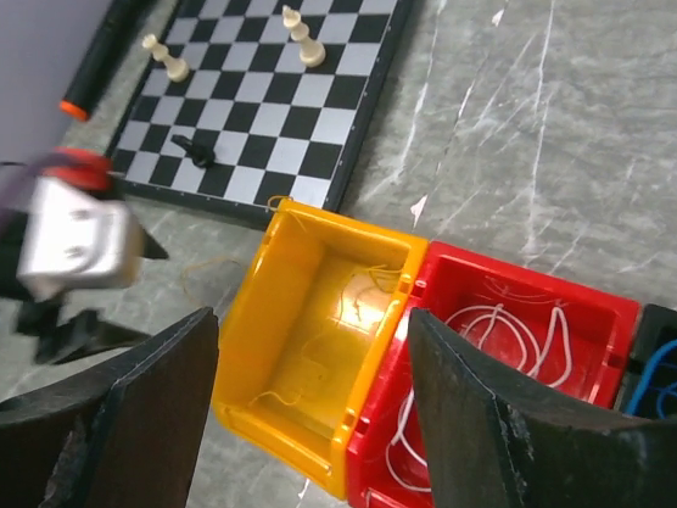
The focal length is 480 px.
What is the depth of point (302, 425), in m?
0.377
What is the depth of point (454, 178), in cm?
39.9
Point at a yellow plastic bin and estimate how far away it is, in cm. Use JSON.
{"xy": [311, 323], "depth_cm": 40.5}
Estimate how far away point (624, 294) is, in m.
0.324
